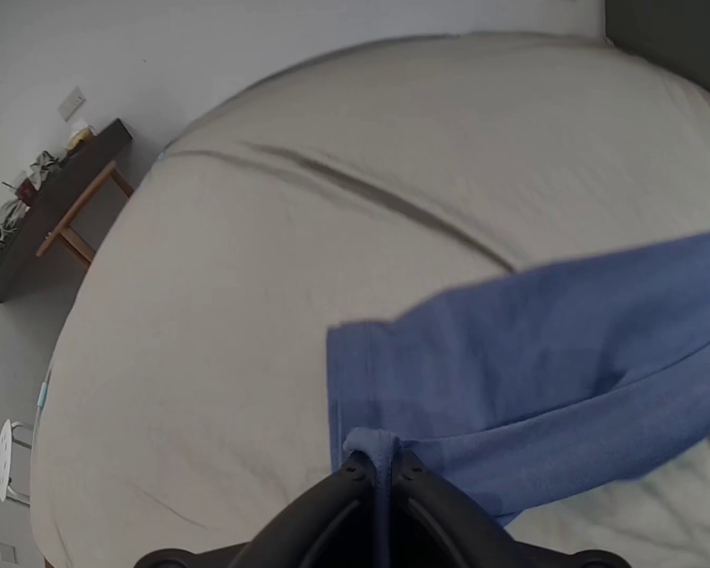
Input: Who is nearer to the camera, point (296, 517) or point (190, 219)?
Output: Point (296, 517) is closer to the camera.
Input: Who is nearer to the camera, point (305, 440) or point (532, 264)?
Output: Point (305, 440) is closer to the camera.
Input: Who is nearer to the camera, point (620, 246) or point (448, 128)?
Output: Point (620, 246) is closer to the camera.
